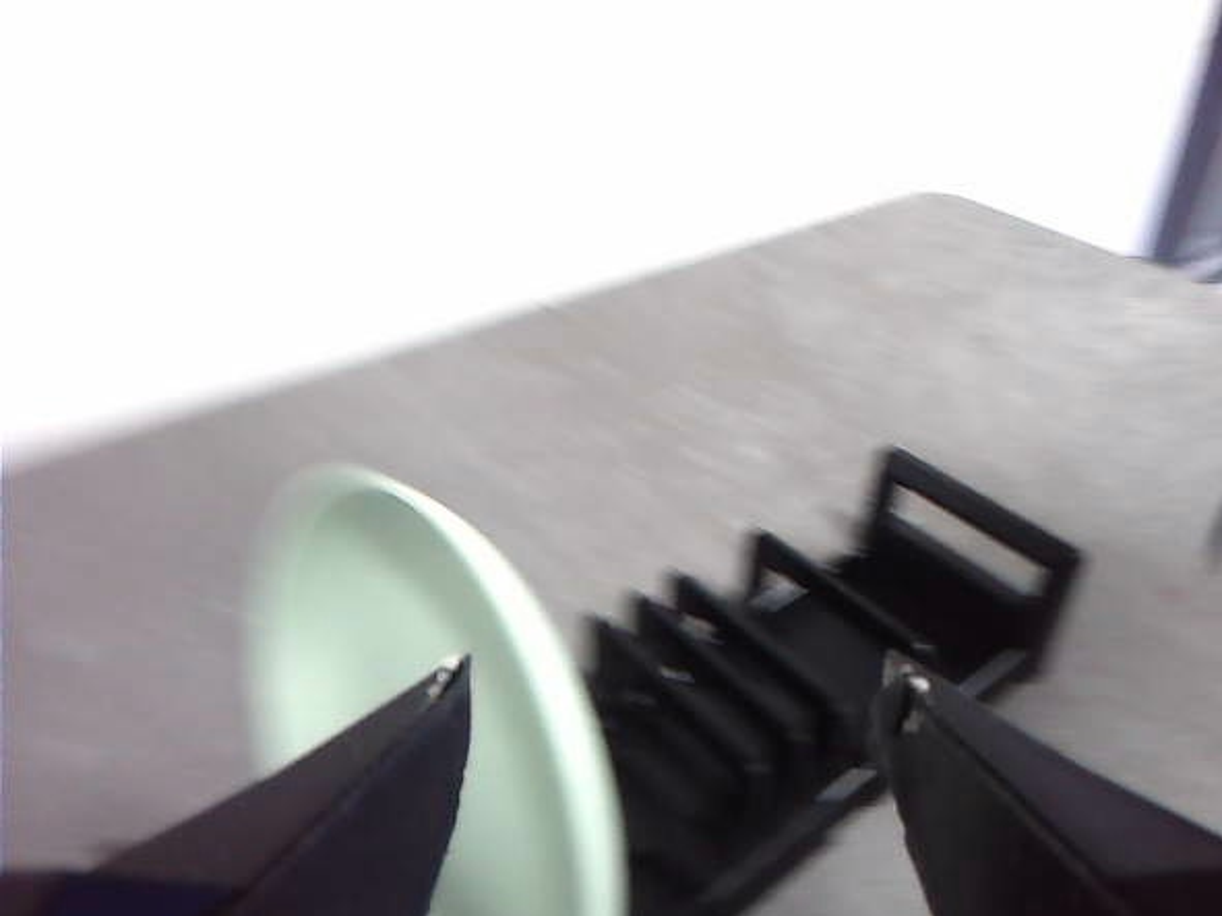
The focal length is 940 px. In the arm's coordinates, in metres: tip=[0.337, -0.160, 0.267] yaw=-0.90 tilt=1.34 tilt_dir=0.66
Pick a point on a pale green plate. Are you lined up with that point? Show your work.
Pale green plate: pixel (379, 588)
Where the gripper would land, going straight down: below the image
Error right in the image ≈ -0.100 m
Error up in the image ≈ 0.162 m
Image right, in the arm's axes = (cos(yaw), sin(yaw)) = (cos(-0.90), sin(-0.90)) = (0.622, -0.783)
Image up, in the arm's axes = (-sin(yaw), cos(yaw)) = (0.783, 0.622)
Move = error right * image right + error up * image up = -0.100 * (0.622, -0.783) + 0.162 * (0.783, 0.622) = (0.065, 0.179) m
Goal = tip + move = (0.337, -0.160) + (0.065, 0.179) = (0.402, 0.019) m
Length of the move = sqrt(0.065^2 + 0.179^2) = 0.190 m
Lined up (within 0.02 m)? 0.190 >= 0.02, so no
